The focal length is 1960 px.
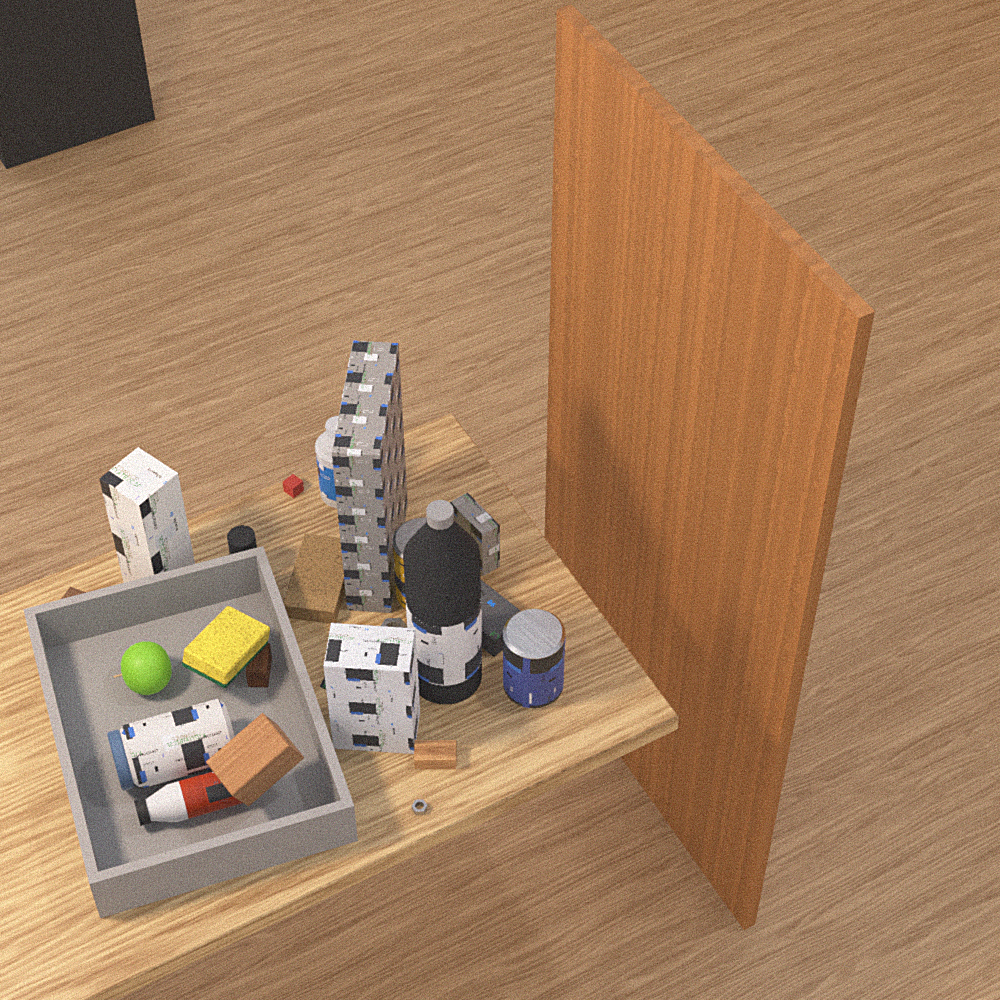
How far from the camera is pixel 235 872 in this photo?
87.24 inches

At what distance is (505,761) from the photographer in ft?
7.629

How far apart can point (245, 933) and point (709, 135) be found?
7.900ft

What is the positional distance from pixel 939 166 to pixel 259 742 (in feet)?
7.876

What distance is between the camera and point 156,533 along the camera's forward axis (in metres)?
2.383

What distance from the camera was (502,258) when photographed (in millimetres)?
3875

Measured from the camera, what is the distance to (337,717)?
228.7 centimetres

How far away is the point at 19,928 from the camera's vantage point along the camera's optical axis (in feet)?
7.160

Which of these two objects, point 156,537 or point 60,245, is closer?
point 156,537

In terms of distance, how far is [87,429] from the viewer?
3.576m

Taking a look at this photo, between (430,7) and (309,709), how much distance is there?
2533mm

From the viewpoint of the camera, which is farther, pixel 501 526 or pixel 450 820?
pixel 501 526

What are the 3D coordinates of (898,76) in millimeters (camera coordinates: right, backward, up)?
(864, -4255, 918)

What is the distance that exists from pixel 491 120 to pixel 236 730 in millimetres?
2127

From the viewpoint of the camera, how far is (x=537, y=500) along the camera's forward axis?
3.461 meters

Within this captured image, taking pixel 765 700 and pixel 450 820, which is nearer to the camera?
pixel 450 820

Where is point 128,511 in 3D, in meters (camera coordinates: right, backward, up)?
(-0.446, -2.354, -0.014)
